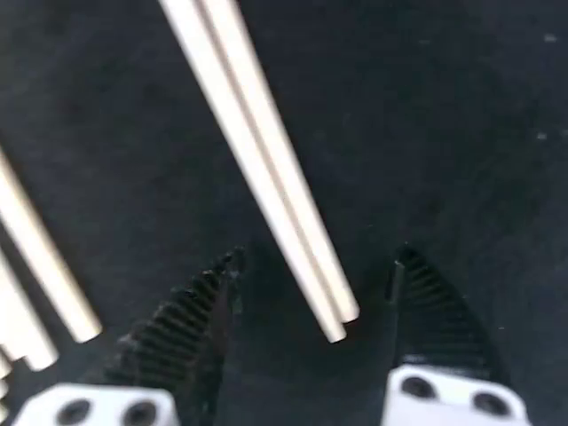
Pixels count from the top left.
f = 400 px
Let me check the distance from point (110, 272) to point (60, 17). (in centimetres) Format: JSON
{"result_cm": 7.1}
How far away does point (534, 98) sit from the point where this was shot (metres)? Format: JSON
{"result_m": 0.121}
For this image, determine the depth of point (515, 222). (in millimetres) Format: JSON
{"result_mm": 135}
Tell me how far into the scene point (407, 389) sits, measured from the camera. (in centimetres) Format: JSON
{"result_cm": 7.7}
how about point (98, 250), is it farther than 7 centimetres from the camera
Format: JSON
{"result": true}
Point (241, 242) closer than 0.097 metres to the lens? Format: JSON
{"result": false}
